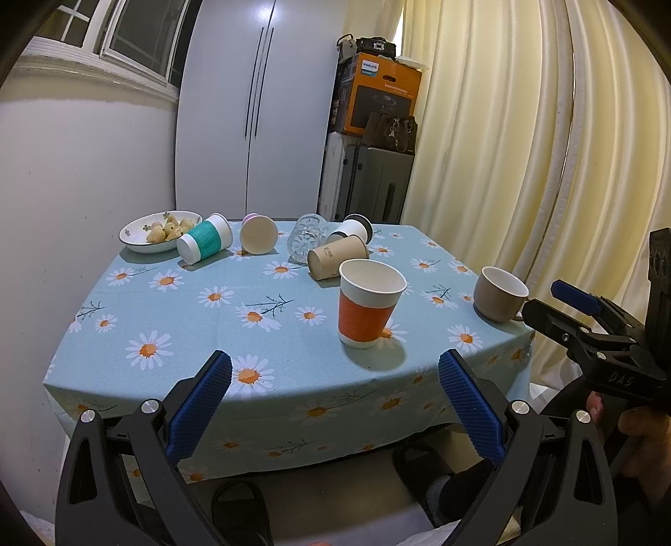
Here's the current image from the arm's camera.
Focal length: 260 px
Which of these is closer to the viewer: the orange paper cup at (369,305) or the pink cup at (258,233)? The orange paper cup.
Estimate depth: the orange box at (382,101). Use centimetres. About 125.8 cm.
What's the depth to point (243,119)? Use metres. About 1.329 m.
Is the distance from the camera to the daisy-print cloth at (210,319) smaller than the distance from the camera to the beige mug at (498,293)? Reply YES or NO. YES.
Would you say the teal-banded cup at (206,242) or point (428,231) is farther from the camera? Point (428,231).
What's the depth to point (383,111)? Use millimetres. About 1296 mm.
